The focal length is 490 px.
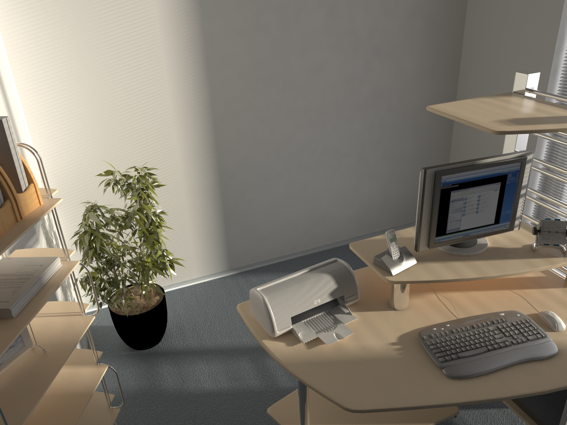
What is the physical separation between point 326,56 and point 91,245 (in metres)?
1.91

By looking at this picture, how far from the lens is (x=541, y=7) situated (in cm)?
298

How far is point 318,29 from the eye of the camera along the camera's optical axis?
3169 mm

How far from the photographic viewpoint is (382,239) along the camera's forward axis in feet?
7.42

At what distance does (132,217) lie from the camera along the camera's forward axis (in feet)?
8.16

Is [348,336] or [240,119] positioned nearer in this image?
[348,336]

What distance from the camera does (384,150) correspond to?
3765 millimetres

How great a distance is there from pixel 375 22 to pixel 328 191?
1.23 metres

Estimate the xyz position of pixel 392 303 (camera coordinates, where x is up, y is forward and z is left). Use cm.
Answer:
(-38, 205, -46)

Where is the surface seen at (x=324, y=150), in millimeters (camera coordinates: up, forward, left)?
(448, 3562, -299)

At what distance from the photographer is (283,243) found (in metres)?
3.75

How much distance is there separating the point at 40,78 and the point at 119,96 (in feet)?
1.38

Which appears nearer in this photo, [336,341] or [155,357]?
[336,341]

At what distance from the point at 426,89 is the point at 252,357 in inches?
91.4

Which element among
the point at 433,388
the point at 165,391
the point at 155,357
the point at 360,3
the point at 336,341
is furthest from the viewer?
the point at 360,3

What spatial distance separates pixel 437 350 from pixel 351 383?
35 cm

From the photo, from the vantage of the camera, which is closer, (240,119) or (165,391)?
(165,391)

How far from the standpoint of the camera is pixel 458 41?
3.62 metres

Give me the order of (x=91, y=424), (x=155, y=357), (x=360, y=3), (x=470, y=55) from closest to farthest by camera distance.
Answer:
(x=91, y=424) → (x=155, y=357) → (x=360, y=3) → (x=470, y=55)

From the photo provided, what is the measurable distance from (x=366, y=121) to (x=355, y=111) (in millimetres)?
129

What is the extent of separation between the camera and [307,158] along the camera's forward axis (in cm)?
353

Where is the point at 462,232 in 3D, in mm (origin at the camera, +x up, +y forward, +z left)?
(-86, 2086, -758)

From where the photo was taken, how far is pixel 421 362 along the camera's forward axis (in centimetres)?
178
